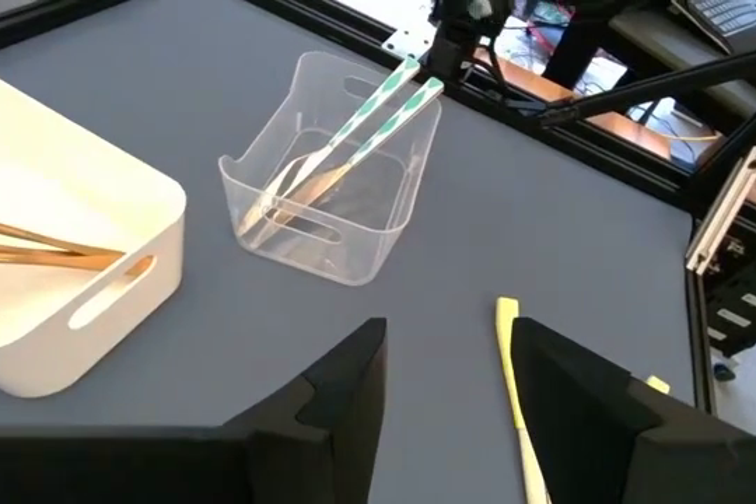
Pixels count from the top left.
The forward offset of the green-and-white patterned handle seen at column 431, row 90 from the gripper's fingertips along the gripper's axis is 348 mm.
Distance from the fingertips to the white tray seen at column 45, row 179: 374 mm.
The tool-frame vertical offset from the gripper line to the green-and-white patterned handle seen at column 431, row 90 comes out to 57 mm up.
